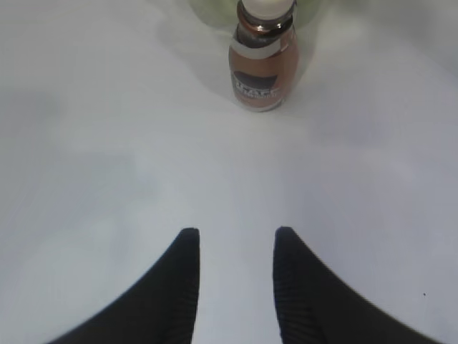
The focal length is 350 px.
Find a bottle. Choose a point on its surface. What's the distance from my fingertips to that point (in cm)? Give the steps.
Where the fingertips would meet: pixel (236, 253), depth ~ 12.0 cm
Bottle: pixel (262, 50), depth ~ 24.4 cm
Forward = object depth - fingertip depth = 24.4 - 12.0 = 12.4 cm
Right of the fingertips ~ 2.1 cm
Down from the fingertips ~ -10.8 cm
Straight-line distance = sqrt(forward**2 + right**2 + down**2) = sqrt(12.4**2 + 2.1**2 + (-10.8)**2) = 16.6 cm
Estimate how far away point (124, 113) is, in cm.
36.8
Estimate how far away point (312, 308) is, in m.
0.07
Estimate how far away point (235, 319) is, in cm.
32.8
